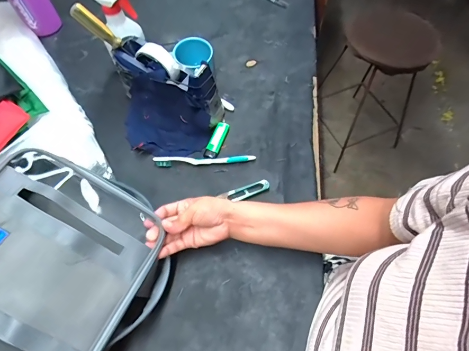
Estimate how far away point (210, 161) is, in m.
0.538
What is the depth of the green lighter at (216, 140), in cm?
56.8
